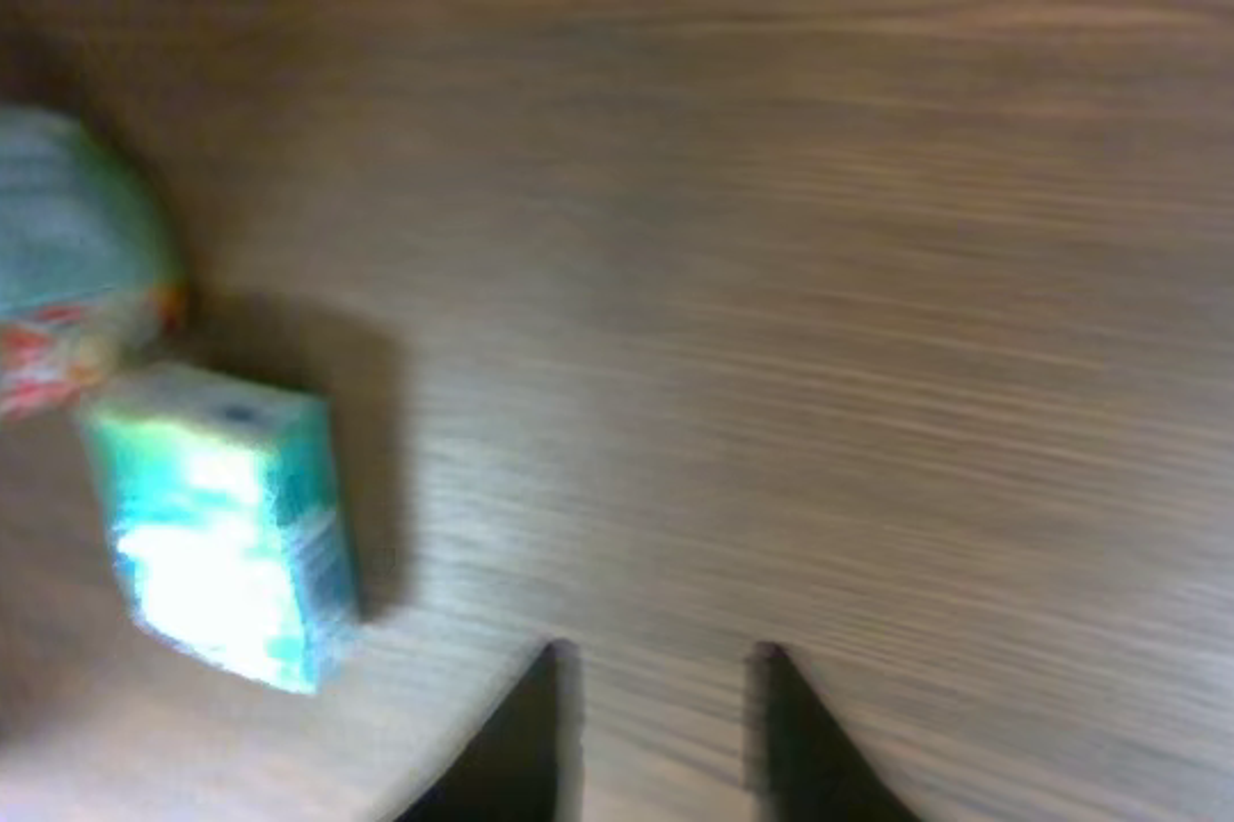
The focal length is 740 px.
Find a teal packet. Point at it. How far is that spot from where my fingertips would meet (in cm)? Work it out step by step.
Where the fingertips would meet: at (656, 681), depth ≈ 9.5 cm
Teal packet: at (204, 441), depth ≈ 15.5 cm
Ahead = object depth - fingertip depth = 15.5 - 9.5 = 6.0 cm
Right of the fingertips ≈ -9.5 cm
Down from the fingertips ≈ -2.8 cm
Distance = √(ahead² + right² + down²) = √(6.0² + (-9.5)² + (-2.8)²) = 11.6 cm
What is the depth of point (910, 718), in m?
0.146
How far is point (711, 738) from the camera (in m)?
0.169
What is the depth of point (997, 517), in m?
0.125
